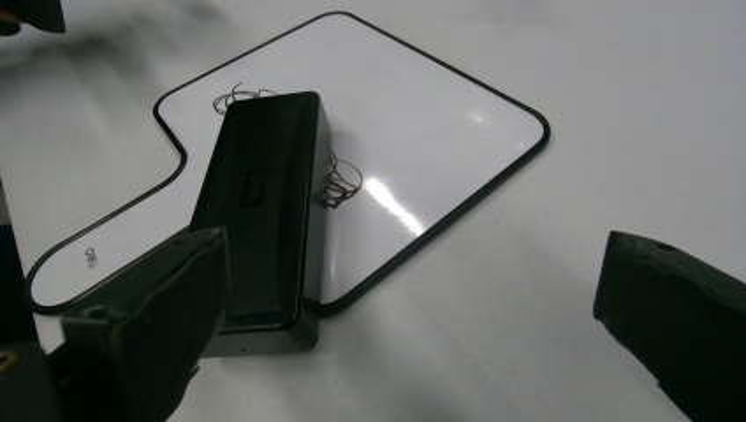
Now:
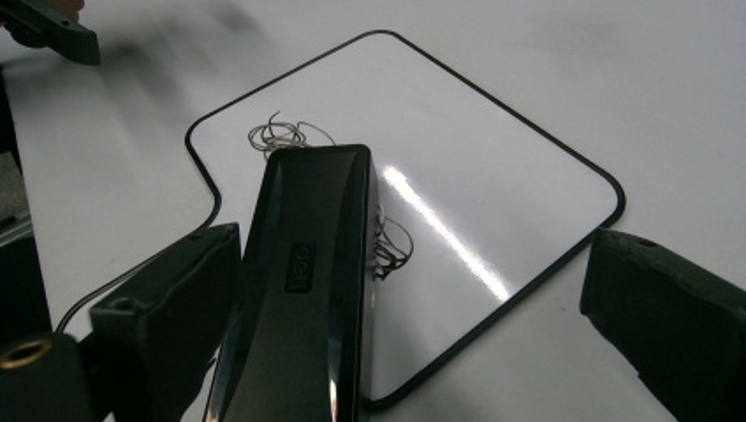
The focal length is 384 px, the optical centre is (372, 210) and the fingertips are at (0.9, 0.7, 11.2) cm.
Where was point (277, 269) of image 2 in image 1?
[232, 191]
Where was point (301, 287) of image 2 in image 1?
[254, 203]
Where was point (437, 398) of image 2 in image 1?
[381, 301]
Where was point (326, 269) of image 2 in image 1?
[276, 187]
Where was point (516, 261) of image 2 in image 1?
[454, 183]
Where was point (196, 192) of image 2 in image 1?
[163, 154]
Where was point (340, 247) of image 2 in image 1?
[289, 169]
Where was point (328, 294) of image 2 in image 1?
[278, 207]
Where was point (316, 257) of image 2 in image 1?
[268, 180]
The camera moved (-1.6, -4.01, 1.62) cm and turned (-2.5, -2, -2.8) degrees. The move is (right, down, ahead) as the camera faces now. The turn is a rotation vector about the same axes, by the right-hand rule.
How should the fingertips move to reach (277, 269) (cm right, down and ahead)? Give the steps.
In image 1: (232, 191)
Lens distortion: small
Corrected for the turn = (232, 191) rotated by (2.5, 2, 2.8) degrees = (248, 168)
Shift in y = 168 − 269 = -101 px
Pixels from centre = 168 − 210 = -42 px
Depth = (focal length × move down − pixels from centre × move ahead) ÷ shift = (384 × (-4.01) − (-42) × 1.62) ÷ (-101) = (-1539.84 − (-68.04)) ÷ (-101) = -1471.8 ÷ (-101) = 14.6 cm
Right of the camera = (x − centre x) × depth ÷ focal length = (277 − 372) × 14.6 ÷ 384 = -3.6 cm
Down from the camera = (y − centre y) × depth ÷ focal length = (269 − 210) × 14.6 ÷ 384 = 2.2 cm
Offset = (right, down, depth) − fingertips = (-3.6, 2.2, 14.6) − (0.9, 0.7, 11.2) = (-4.5, 1.5, 3.4) cm
Would closing now pinch that exact spot? no
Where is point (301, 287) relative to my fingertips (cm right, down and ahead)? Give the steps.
In image 1: (254, 203)
Lens distortion: small
Corrected for the turn = (254, 203) rotated by (2.5, 2, 2.8) degrees = (269, 181)
Shift in y = 181 − 287 = -106 px
Pixels from centre = 181 − 210 = -29 px
Depth = (focal length × move down − pixels from centre × move ahead) ÷ shift = (384 × (-4.01) − (-29) × 1.62) ÷ (-106) = (-1539.84 − (-46.98)) ÷ (-106) = -1492.86 ÷ (-106) = 14.1 cm
Right of the camera = (x − centre x) × depth ÷ focal length = (301 − 372) × 14.1 ÷ 384 = -2.6 cm
Down from the camera = (y − centre y) × depth ÷ focal length = (287 − 210) × 14.1 ÷ 384 = 2.8 cm
Offset = (right, down, depth) − fingertips = (-2.6, 2.8, 14.1) − (0.9, 0.7, 11.2) = (-3.5, 2.1, 2.9) cm
Would closing now pinch that exact spot? no
